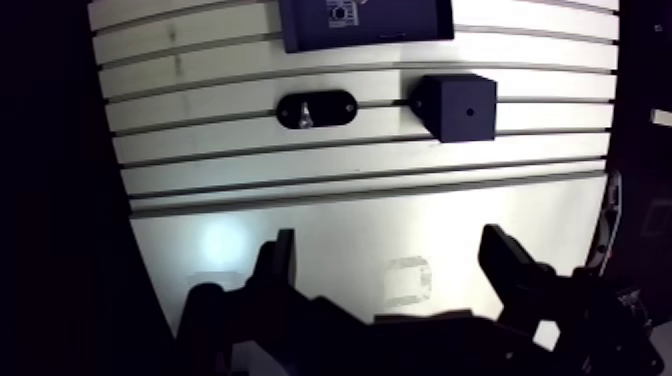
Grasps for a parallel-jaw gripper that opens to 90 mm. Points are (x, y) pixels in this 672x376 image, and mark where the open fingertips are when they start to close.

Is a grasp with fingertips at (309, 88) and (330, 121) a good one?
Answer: No

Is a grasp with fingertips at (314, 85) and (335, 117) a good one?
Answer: No

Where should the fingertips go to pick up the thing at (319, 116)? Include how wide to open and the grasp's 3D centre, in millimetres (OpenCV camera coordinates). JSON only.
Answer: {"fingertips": [[296, 97], [319, 128]], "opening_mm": 49, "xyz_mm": [-17, -97, 471]}

